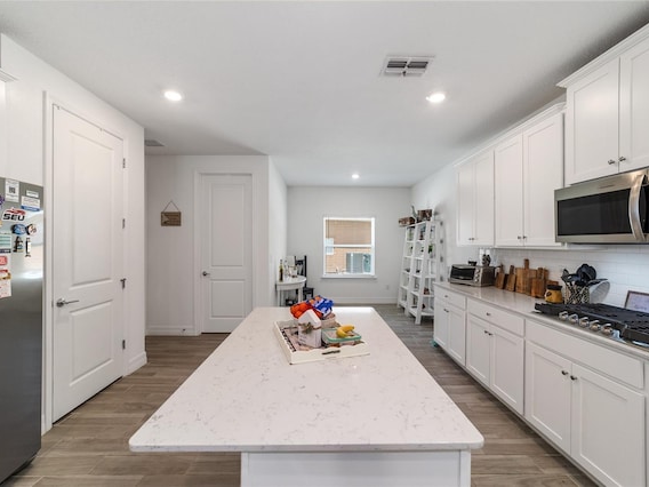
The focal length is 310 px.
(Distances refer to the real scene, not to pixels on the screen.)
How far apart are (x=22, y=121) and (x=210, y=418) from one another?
7.89 feet

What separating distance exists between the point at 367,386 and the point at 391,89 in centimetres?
223

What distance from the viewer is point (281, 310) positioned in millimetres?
2336

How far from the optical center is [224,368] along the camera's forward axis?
1246 mm

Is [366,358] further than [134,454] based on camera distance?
No

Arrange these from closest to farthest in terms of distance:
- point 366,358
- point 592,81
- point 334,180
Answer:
point 366,358 < point 592,81 < point 334,180

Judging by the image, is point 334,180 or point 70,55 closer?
point 70,55

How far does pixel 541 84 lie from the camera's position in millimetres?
2359

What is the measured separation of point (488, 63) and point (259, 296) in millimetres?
3585

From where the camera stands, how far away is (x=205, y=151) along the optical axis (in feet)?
13.6

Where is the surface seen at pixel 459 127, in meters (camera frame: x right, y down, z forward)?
(1.43, -1.22, 3.24)

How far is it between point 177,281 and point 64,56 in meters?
2.90

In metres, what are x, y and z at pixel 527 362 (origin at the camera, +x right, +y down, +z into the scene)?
(1.42, 0.83, 2.15)

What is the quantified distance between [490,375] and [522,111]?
2400 millimetres

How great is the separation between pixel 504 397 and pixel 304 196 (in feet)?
17.2

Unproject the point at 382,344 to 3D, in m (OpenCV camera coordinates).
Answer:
(0.29, 0.50, 1.53)

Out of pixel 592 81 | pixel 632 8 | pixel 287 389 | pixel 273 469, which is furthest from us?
pixel 592 81

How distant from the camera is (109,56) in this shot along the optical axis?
2.06 m

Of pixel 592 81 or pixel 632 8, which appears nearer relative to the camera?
pixel 632 8

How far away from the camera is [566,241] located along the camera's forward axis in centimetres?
214

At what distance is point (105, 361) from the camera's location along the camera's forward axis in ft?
9.22

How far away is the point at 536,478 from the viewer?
1.78 metres

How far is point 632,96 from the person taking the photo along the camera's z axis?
65.4 inches
